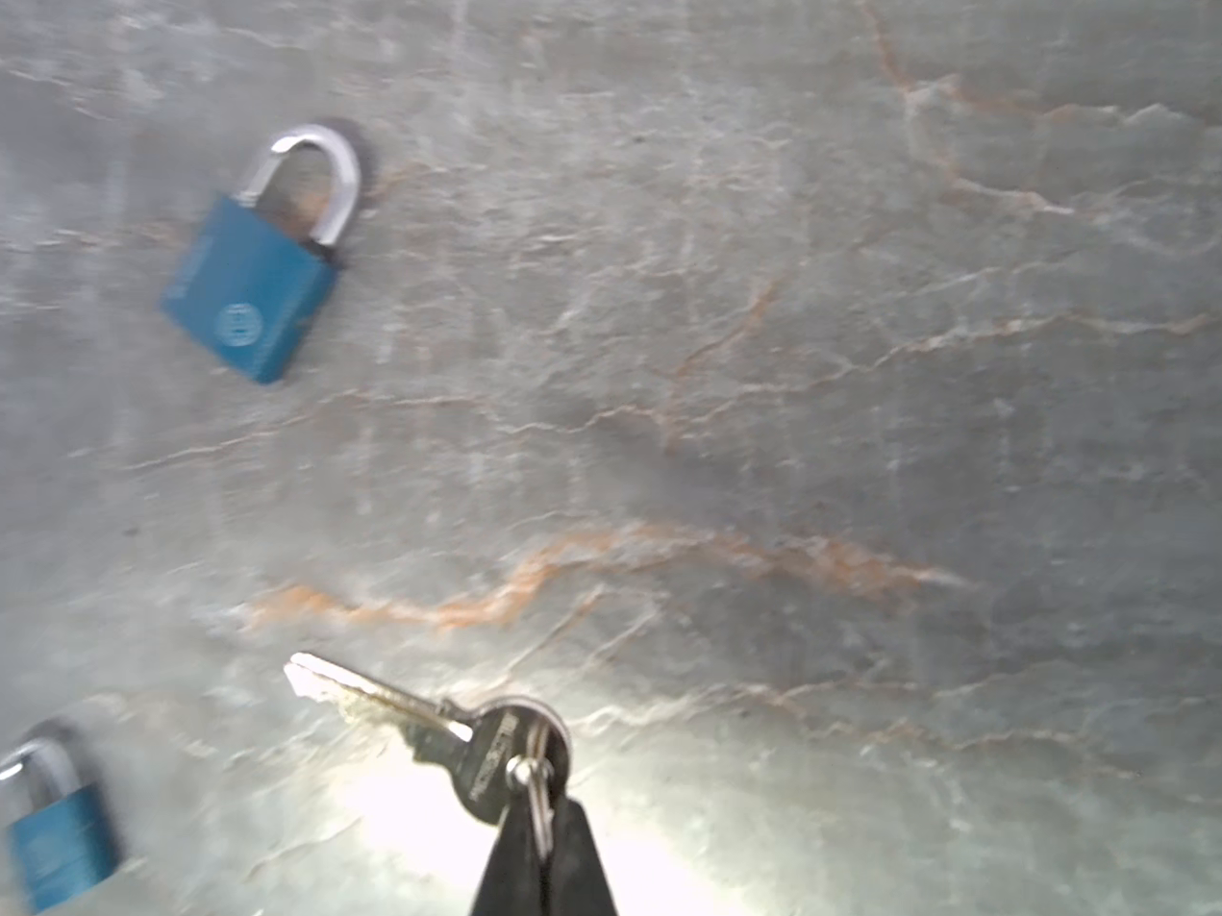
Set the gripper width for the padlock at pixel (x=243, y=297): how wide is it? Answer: 0.037 m
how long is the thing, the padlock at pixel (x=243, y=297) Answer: 0.063 m
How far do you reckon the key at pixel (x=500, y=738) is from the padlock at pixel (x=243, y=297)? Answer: 0.127 m
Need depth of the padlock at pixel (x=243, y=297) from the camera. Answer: 0.167 m
